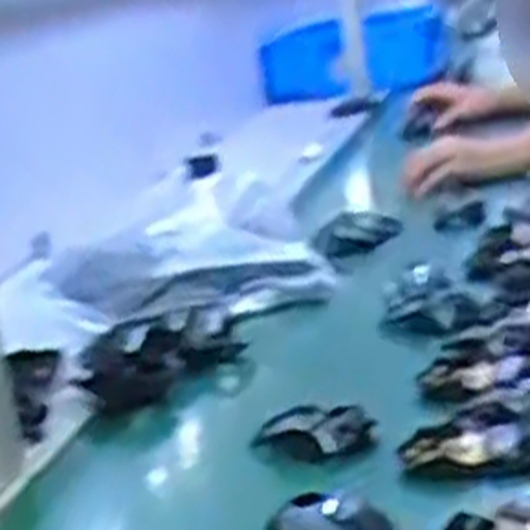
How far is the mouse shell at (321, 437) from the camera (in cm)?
90.6
